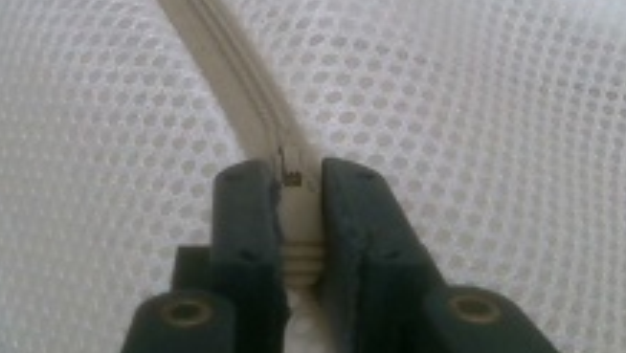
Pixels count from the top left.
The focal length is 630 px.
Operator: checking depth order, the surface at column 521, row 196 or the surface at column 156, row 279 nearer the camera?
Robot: the surface at column 156, row 279
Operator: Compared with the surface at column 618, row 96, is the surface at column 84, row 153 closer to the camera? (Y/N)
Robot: Y
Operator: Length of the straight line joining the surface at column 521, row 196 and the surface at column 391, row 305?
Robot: 7.6 centimetres
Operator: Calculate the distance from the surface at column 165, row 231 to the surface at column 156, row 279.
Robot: 0.9 centimetres
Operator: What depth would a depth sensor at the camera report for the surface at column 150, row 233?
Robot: 10.8 centimetres
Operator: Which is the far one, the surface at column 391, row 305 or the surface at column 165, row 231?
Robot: the surface at column 165, row 231
